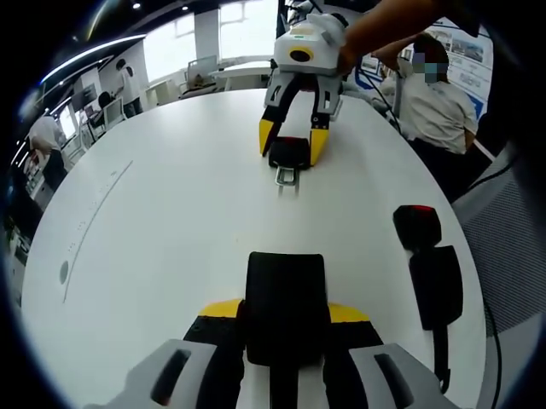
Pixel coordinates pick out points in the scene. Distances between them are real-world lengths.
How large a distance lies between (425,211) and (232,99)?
0.561m

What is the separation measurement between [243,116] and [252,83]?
204.8 cm

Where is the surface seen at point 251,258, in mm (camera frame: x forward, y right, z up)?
(117, -21, -26)

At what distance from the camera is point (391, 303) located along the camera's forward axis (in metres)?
0.124

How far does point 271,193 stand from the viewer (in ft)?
0.647

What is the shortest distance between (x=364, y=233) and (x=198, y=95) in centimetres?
271.5

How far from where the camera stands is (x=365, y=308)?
0.124 m

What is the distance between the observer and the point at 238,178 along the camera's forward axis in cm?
21.3

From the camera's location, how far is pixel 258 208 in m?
0.184

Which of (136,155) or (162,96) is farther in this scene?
(162,96)

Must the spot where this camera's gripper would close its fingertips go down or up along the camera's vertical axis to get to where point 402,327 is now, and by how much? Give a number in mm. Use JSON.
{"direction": "down", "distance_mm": 34}

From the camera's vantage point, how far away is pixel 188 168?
0.746ft

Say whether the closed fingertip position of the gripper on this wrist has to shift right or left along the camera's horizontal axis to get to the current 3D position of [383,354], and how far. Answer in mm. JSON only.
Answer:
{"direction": "right", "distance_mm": 38}

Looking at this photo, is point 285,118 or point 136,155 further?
point 136,155

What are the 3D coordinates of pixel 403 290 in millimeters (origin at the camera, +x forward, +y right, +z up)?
(130, 111, -65)

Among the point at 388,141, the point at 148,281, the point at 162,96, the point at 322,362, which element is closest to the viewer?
the point at 322,362

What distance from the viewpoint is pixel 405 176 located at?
0.766 ft

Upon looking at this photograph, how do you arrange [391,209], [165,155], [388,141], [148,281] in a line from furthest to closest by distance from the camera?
[388,141] > [165,155] > [391,209] > [148,281]

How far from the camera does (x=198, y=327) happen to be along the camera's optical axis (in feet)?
0.235

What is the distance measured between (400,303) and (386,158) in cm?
23.8

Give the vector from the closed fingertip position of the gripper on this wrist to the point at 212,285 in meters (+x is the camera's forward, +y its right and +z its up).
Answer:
(0.019, -0.062, 0.005)

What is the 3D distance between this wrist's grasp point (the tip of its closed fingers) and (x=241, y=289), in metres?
0.041

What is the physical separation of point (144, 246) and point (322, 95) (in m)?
0.278

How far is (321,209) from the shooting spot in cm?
18.6

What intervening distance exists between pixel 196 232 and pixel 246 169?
0.105 metres

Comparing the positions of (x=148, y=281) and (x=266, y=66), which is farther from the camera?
(x=266, y=66)

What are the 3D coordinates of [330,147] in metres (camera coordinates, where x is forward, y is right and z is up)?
(0.263, 0.075, 0.114)
